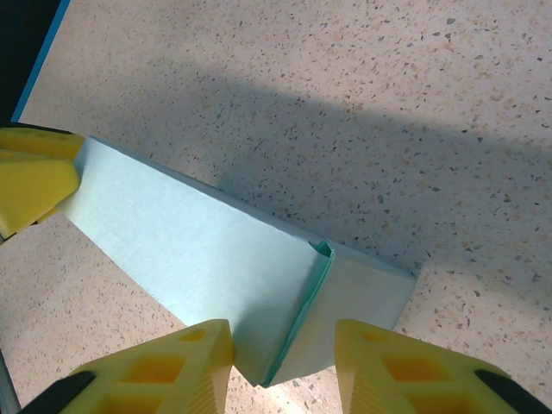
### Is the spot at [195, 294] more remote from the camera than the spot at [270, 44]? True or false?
false

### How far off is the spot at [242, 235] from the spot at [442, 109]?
0.138m

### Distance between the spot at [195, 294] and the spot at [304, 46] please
0.202m

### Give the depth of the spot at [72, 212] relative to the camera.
0.162m

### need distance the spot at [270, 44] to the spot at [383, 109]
0.116m

